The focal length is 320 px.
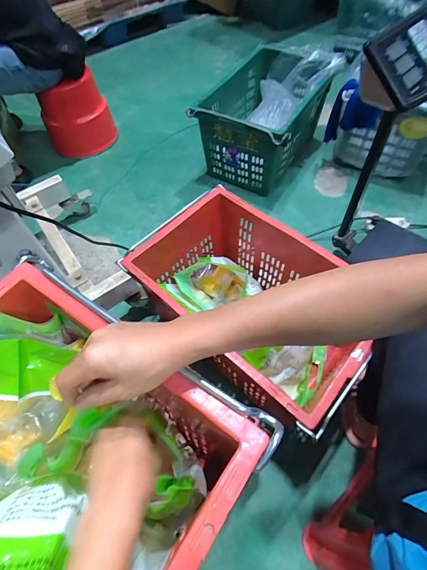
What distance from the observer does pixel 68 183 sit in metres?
1.399

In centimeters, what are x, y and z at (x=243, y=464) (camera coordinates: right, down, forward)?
(2.6, 15.5, 27.8)

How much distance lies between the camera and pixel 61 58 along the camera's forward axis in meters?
1.188

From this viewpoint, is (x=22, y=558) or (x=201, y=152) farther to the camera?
(x=201, y=152)

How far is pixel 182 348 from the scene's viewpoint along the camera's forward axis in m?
0.284

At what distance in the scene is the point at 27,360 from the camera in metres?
0.357

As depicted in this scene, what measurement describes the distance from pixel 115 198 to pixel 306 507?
4.067ft

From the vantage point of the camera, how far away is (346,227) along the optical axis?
1.056 metres

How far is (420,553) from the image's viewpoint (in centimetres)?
31.5

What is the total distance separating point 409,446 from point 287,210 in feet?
3.318

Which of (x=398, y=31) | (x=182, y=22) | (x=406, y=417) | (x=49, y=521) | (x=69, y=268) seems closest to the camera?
(x=49, y=521)

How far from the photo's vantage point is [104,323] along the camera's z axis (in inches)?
14.19

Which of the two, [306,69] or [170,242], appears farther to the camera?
[306,69]

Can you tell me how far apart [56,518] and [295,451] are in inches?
25.76

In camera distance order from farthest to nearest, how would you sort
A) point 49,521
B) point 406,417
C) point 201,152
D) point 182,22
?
1. point 182,22
2. point 201,152
3. point 406,417
4. point 49,521

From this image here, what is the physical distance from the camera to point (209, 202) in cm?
91.5

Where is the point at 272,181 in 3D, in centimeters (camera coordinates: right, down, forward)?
(24.1, -41.9, 130.8)

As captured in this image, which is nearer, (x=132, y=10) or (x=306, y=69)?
(x=306, y=69)

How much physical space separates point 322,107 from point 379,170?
1.471 feet

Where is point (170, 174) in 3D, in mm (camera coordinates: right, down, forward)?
(-184, -470, 1371)

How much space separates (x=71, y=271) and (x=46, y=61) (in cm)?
81.0

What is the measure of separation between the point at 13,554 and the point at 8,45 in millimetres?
1389

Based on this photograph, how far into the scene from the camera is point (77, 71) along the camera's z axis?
1.254 m
